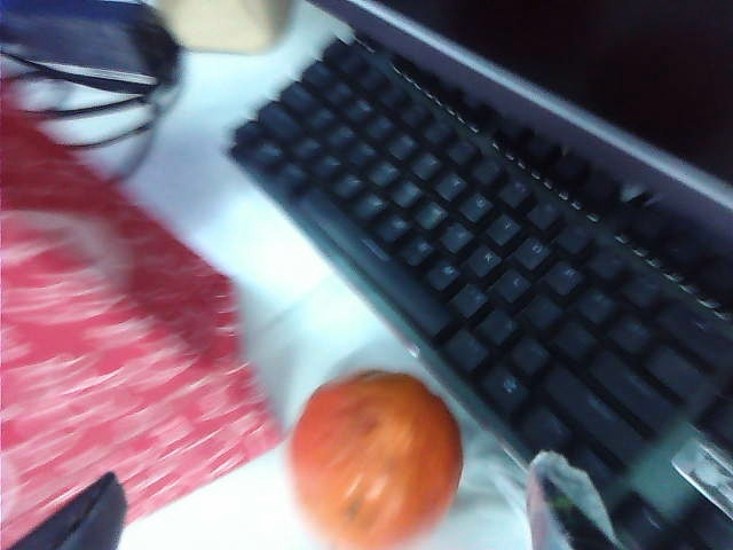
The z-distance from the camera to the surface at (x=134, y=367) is 178 mm.
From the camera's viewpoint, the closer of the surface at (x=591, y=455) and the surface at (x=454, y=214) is the surface at (x=591, y=455).
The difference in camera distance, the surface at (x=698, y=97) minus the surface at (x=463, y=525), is -107 mm.
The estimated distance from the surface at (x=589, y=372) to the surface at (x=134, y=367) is 193 mm.
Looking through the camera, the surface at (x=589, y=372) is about 243 mm away.
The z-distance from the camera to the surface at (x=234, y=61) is 397 mm.
